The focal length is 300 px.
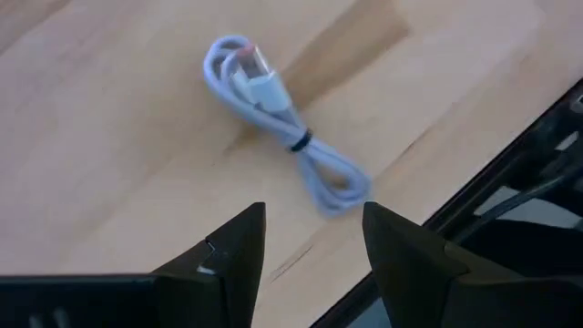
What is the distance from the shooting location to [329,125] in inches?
6.43

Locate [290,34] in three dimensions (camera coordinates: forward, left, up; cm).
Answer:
(14.5, 0.2, 6.5)

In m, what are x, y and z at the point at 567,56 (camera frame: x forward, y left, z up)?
(0.189, -0.177, 0.072)

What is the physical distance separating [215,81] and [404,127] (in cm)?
11.1

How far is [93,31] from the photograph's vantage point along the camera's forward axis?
0.411 feet

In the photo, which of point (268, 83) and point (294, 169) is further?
point (294, 169)

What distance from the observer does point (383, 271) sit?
8.6 cm

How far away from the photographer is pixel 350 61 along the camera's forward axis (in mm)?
156

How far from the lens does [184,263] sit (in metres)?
0.063

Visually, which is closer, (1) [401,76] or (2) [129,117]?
(2) [129,117]

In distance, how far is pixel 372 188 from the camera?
0.182m

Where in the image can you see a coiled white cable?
(283, 128)

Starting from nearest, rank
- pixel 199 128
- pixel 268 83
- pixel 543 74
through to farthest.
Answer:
1. pixel 268 83
2. pixel 199 128
3. pixel 543 74

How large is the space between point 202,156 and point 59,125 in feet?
0.209

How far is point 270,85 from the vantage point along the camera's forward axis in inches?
4.99

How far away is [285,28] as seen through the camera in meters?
0.144

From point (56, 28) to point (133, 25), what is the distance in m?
0.030

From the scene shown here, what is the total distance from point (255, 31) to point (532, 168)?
19.7 centimetres
